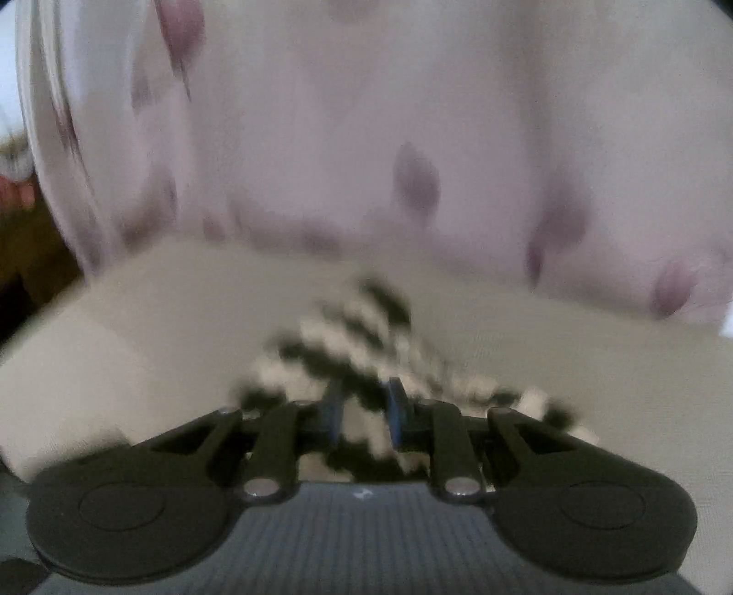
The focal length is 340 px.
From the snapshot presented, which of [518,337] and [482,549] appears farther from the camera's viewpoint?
[518,337]

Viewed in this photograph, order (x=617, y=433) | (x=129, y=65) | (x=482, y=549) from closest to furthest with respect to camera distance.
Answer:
(x=482, y=549) → (x=617, y=433) → (x=129, y=65)

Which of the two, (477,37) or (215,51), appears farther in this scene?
(215,51)

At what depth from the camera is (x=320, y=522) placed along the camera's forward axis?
0.155 ft

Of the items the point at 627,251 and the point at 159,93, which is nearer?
the point at 627,251

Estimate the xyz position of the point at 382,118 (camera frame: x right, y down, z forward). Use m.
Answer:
(0.021, -0.186, 0.302)

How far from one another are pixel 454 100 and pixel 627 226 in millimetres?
198

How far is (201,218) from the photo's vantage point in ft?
1.767

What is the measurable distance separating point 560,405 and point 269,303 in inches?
12.43

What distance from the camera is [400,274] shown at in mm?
394

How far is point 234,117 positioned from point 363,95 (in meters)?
0.161

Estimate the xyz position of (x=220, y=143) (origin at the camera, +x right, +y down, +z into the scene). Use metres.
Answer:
(-0.182, -0.210, 0.377)

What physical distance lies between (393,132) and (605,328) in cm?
29.3

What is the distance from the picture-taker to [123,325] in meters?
0.400

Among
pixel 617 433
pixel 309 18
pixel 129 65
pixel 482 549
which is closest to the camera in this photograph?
pixel 482 549

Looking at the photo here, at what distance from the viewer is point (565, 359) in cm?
26.4

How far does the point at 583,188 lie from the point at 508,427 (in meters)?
0.259

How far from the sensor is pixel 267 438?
7.3cm

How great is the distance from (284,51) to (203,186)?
0.893ft

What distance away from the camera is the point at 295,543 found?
4.2 centimetres

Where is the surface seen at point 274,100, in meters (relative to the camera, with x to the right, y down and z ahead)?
(-0.097, -0.228, 0.319)

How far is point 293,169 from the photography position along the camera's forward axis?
0.376 meters

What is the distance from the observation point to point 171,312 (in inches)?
15.79
